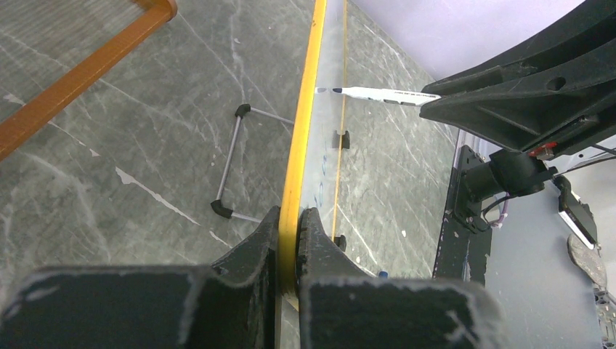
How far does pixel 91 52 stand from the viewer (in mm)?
339

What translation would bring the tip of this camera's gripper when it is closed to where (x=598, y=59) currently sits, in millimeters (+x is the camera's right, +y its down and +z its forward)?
(162, -80, 16)

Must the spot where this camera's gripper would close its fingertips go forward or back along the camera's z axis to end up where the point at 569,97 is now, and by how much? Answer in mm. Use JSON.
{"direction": "forward", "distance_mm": 36}

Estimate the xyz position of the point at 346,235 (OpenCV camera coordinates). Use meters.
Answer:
(0.054, 0.081, 0.428)

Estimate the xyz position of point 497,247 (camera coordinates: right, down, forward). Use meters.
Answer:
(0.366, 0.136, 0.598)

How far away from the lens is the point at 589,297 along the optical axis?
720mm

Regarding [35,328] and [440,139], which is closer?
[35,328]

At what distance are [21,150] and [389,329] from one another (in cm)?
36.1

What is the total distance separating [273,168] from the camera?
407 mm

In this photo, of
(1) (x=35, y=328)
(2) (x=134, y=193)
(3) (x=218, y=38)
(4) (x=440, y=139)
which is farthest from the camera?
(4) (x=440, y=139)

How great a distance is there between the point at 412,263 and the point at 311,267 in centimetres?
44.0

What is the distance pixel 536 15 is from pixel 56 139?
2.679ft

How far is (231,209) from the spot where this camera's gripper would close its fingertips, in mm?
221

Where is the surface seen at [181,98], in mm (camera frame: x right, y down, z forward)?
(-150, -94, 376)

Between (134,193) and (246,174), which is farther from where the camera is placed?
(246,174)

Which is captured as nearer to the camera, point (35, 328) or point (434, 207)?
point (35, 328)

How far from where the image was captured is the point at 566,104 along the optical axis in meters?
0.190

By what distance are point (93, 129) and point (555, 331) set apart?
826mm

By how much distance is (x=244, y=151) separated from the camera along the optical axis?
0.392 meters

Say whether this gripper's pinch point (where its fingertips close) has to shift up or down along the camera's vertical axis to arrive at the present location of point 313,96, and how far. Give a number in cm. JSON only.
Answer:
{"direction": "up", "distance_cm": 5.4}

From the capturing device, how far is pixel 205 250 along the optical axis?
1.068 feet

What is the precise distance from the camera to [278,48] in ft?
1.626

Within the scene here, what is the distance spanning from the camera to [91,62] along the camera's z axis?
0.321 m

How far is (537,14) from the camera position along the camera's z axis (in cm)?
61.5

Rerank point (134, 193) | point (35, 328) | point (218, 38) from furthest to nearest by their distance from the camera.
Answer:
point (218, 38) → point (134, 193) → point (35, 328)

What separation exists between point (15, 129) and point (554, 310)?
0.887m

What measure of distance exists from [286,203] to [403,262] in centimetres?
39.6
